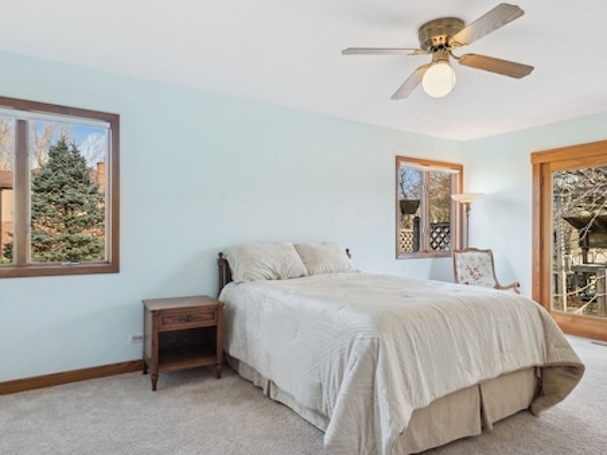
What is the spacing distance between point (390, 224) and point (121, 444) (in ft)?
12.2

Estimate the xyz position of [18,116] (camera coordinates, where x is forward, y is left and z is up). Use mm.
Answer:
(2947, 2079, 806)

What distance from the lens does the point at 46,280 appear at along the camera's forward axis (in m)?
3.00

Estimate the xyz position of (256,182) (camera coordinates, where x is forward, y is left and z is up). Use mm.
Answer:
(3967, 465, 440)

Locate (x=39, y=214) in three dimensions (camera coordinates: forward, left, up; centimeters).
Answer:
(309, 203, 10)

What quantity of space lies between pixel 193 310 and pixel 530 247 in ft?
13.4

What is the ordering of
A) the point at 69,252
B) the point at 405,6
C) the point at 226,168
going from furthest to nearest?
1. the point at 226,168
2. the point at 69,252
3. the point at 405,6

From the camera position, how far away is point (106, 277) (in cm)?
322

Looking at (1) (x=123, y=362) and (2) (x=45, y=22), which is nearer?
(2) (x=45, y=22)

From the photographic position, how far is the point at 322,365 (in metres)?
2.16

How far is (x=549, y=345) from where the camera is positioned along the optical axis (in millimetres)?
2499

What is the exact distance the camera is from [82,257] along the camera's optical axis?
127 inches

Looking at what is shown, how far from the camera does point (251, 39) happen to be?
2720mm

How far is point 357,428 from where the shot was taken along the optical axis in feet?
5.97

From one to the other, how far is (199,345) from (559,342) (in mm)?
2675

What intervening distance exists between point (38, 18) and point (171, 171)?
4.52 ft

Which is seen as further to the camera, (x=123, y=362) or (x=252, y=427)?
(x=123, y=362)

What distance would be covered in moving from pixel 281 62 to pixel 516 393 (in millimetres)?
2790

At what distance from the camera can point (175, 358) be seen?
310cm

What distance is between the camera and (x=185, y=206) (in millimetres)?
3571

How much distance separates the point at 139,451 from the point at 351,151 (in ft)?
11.8

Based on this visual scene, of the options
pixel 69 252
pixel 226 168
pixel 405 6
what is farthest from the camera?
pixel 226 168
